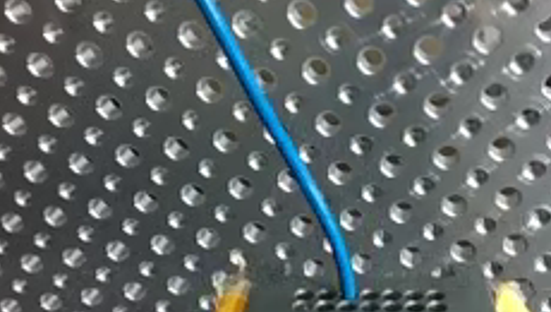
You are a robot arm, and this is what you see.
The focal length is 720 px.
<question>How far into the scene is the spot at (537, 301), counting from the camera?</question>
<answer>273 millimetres</answer>
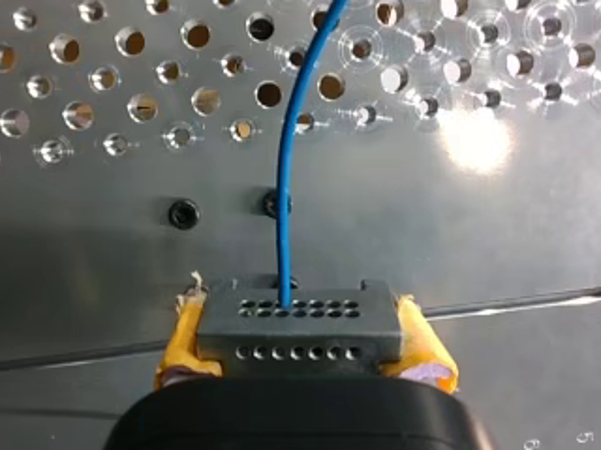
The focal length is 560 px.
<question>How far into the scene is the grey connector seen at (297, 325), counting from the camera?</question>
<answer>114 millimetres</answer>
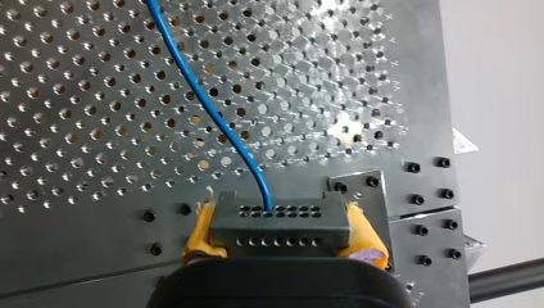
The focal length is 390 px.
<question>How far into the scene is the connector seen at (282, 222), counting from the camera?</question>
<answer>111 millimetres</answer>
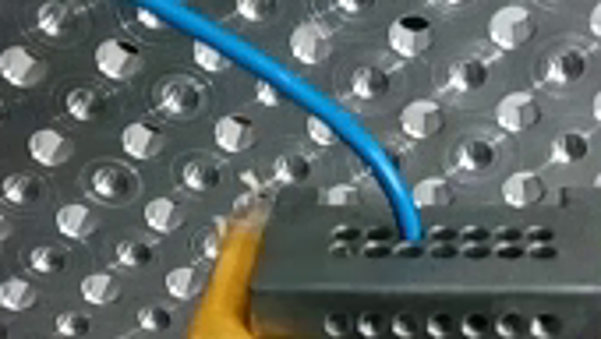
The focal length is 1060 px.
<question>How far into the scene is the spot at (302, 118), counting from the camera?</question>
<answer>225 millimetres</answer>
